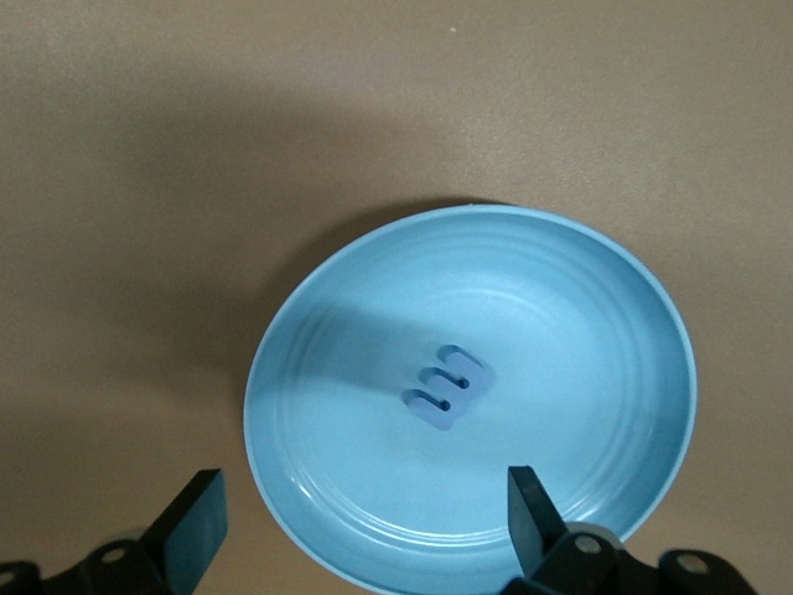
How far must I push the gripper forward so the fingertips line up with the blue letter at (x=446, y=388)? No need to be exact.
5 centimeters.

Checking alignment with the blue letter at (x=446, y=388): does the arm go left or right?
Right.

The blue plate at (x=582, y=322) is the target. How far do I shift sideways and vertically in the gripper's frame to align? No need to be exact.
Right by 9 centimeters; up by 4 centimeters.

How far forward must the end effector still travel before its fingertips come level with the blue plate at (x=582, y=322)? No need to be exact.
6 centimeters.

